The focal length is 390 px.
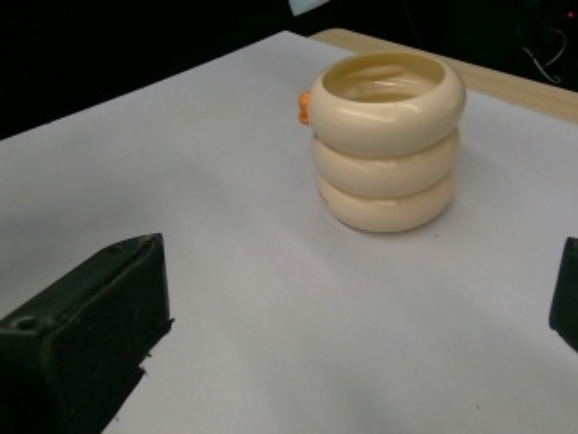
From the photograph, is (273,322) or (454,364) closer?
(454,364)

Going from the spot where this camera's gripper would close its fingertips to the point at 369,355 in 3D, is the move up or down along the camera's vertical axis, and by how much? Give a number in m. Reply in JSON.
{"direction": "down", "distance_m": 0.071}

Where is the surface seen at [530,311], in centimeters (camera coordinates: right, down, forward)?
(13.8, 5.5, 21.4)

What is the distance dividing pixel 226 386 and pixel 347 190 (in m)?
0.14

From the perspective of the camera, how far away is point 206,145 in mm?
414

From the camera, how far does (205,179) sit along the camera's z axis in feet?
1.21

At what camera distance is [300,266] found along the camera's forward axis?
0.27 meters

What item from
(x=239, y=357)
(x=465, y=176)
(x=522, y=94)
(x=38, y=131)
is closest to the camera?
(x=239, y=357)

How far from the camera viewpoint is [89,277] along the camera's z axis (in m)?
0.07

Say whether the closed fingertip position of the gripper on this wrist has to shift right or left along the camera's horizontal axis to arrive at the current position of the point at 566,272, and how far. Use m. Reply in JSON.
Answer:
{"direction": "right", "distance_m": 0.041}

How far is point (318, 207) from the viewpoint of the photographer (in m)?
0.31

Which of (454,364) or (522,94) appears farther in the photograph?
(522,94)

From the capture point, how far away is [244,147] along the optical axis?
15.72 inches

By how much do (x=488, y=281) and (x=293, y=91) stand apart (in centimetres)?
32.8

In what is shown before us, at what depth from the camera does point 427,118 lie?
0.22 meters

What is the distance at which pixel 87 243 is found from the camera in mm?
333

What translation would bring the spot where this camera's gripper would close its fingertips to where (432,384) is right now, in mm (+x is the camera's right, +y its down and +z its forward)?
(57, 80, 86)

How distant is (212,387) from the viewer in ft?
0.73

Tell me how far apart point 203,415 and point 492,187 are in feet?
0.83

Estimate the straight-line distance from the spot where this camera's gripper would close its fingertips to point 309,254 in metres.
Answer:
0.17

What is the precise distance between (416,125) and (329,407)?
0.523 feet

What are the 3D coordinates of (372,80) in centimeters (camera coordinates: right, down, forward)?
(6.3, -10.3, 29.1)

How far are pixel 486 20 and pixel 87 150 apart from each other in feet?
4.11

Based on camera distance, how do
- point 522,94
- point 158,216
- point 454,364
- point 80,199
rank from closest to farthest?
point 454,364
point 158,216
point 80,199
point 522,94

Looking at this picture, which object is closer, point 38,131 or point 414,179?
point 414,179

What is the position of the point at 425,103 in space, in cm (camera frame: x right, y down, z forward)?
(7.7, -6.4, 21.7)

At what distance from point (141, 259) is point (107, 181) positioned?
35.4cm
